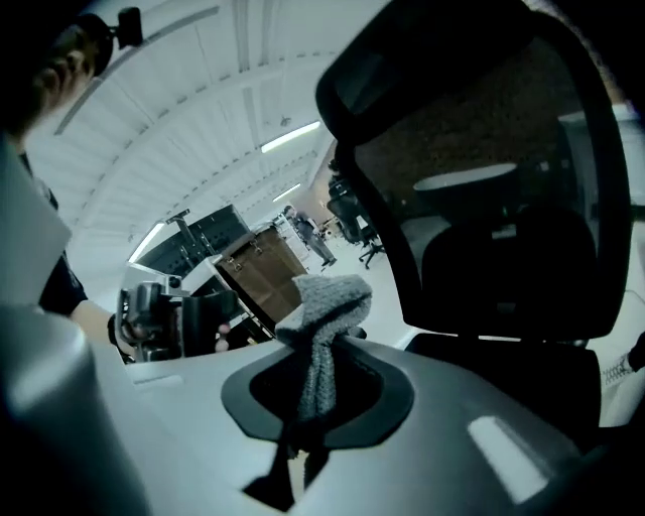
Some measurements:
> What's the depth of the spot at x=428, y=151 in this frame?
18.5 cm
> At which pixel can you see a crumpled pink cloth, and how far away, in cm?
Crumpled pink cloth not found
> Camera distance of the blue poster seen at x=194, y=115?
Not in frame
